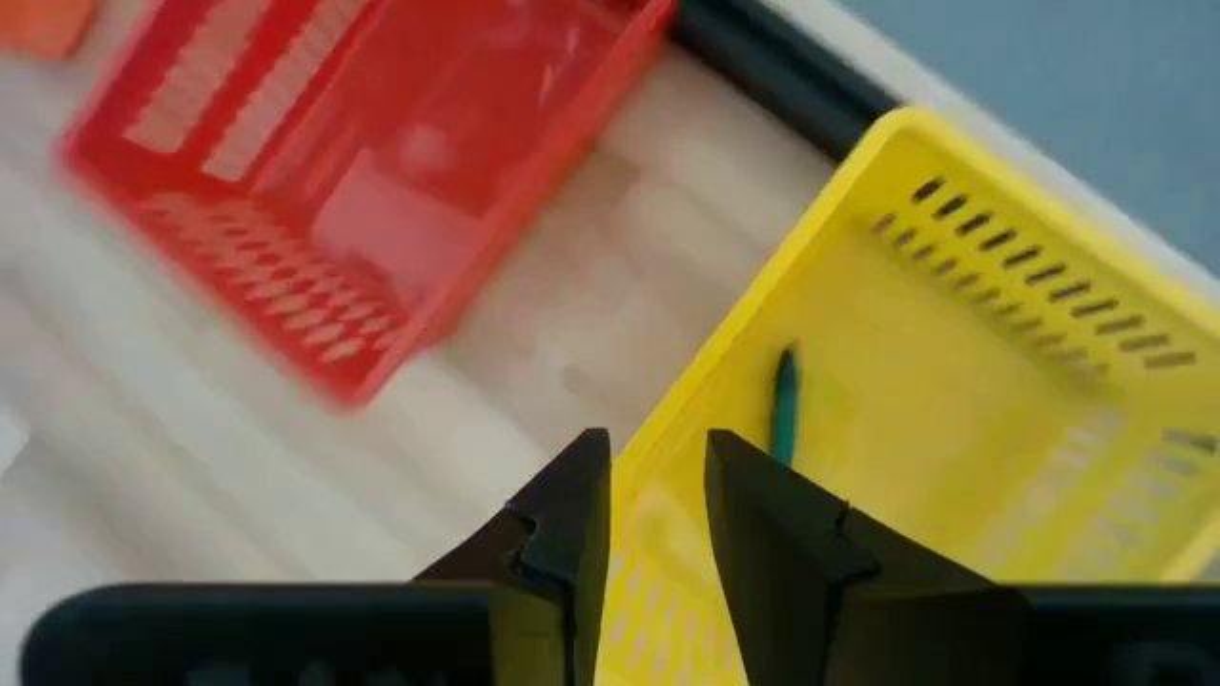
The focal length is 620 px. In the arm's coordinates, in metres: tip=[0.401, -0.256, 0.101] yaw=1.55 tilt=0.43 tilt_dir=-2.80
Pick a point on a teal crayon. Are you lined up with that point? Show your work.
Teal crayon: pixel (786, 406)
Where the gripper would land: (676, 430)
Error right in the picture ≈ 0.032 m
Error up in the picture ≈ 0.004 m
Picture right, in the arm's axes = (cos(yaw), sin(yaw)) = (cos(1.55), sin(1.55)) = (0.021, 1.000)
Picture up, in the arm's axes = (-sin(yaw), cos(yaw)) = (-1.000, 0.021)
Move = error right × picture right + error up × picture up = 0.032 × (0.021, 1.000) + 0.004 × (-1.000, 0.021) = (-0.003, 0.032) m
Target = tip + move = (0.401, -0.256) + (-0.003, 0.032) = (0.398, -0.224) m
Distance to move = √((-0.003)² + 0.032²) = 0.032 m
Lined up (within 0.02 m)? 0.032 ≥ 0.02, so no
